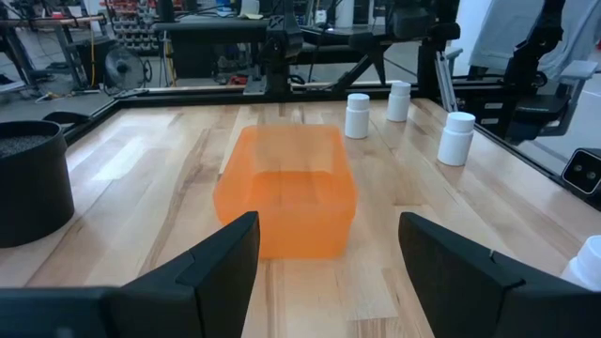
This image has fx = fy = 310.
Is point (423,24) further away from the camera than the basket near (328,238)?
yes
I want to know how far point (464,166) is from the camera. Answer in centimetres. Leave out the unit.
45.8
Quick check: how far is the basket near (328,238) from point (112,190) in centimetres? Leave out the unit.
31.0
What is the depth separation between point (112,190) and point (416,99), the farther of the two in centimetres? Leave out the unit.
33.2
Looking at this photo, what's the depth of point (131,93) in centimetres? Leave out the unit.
75.2
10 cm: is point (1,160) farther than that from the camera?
yes
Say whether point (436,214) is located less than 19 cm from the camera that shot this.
no
